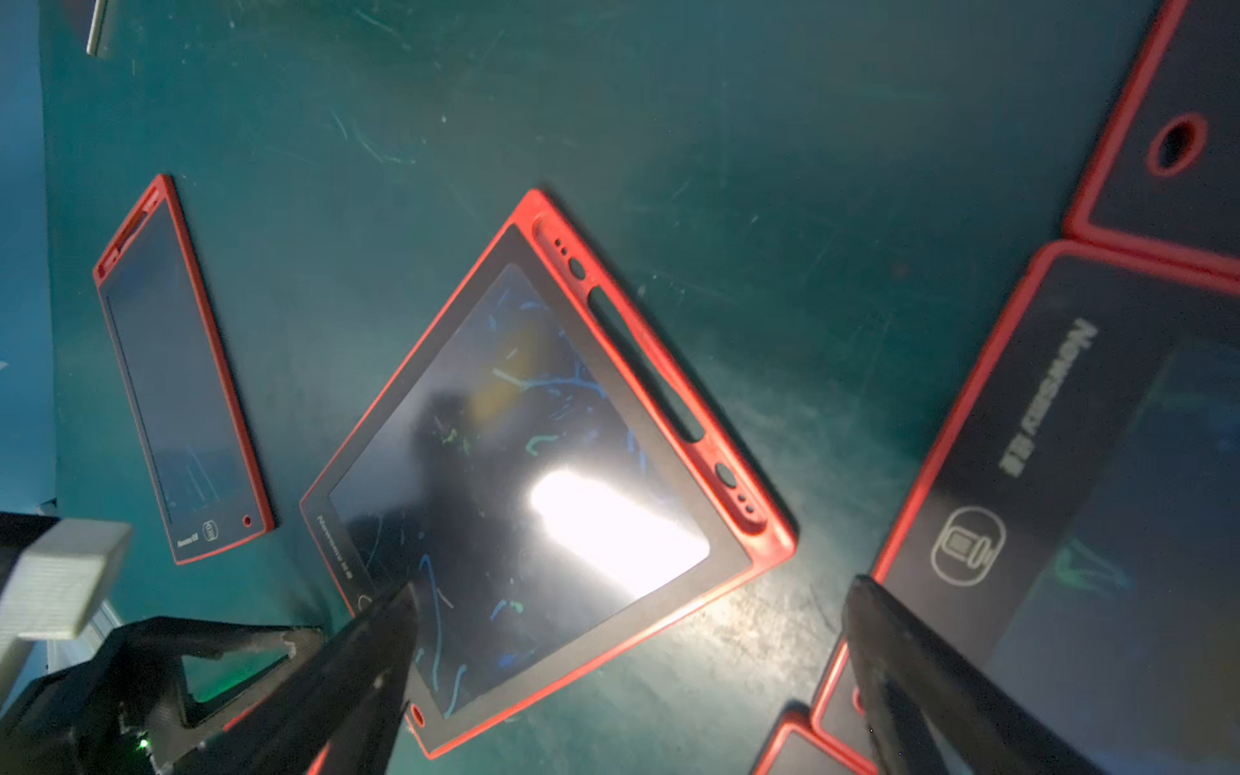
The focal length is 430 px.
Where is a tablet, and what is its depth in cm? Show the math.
Pixel: (523, 482)
Edge pixels: (430, 327), (616, 655)
Apparent size = √((616 − 430)² + (655 − 327)²) = 377 px
Actual size ≈ 14.7 cm
Distance = focal length × actual size ÷ apparent size = 430 × 14.7 ÷ 377 = 16.8 cm
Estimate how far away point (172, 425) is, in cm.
31.2
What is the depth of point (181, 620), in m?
0.210
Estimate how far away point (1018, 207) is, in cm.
10.4
